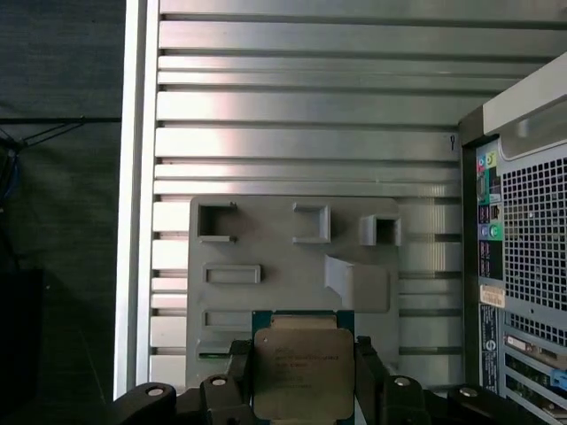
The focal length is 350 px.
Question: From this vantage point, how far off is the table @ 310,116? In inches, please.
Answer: About 15.0 inches

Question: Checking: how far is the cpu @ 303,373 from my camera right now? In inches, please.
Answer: About 5.8 inches

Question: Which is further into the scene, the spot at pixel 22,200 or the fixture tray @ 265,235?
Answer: The spot at pixel 22,200

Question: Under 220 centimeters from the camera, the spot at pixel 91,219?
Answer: Yep

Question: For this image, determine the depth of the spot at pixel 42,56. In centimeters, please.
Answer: About 126.2 centimeters

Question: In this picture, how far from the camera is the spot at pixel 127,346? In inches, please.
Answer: About 14.3 inches

